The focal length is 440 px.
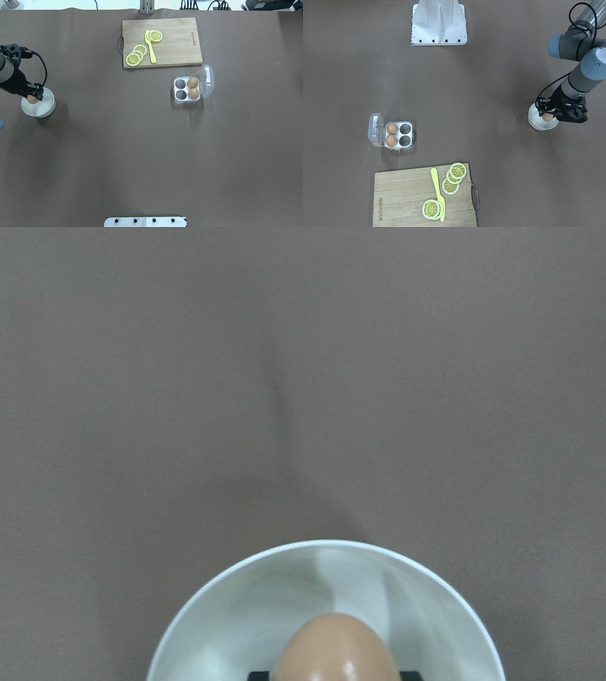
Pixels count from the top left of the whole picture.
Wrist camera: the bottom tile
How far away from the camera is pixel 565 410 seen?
19.2cm

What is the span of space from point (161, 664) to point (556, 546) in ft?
0.550

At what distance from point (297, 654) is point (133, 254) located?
6.72 inches

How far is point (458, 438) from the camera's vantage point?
19.1cm

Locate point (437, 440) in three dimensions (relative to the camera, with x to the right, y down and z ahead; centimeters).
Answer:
(5.8, -0.7, 19.1)

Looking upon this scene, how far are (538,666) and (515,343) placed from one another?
143mm

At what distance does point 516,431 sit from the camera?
0.192 m

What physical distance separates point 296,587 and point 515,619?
0.098m

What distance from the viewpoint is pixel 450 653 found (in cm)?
16.3

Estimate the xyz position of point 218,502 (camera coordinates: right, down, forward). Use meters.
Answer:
(-0.036, 0.020, 0.189)

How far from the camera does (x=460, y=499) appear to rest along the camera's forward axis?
0.191 m

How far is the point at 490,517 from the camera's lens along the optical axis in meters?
0.192

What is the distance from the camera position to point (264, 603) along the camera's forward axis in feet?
0.601

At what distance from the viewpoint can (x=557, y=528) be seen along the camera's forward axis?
193mm
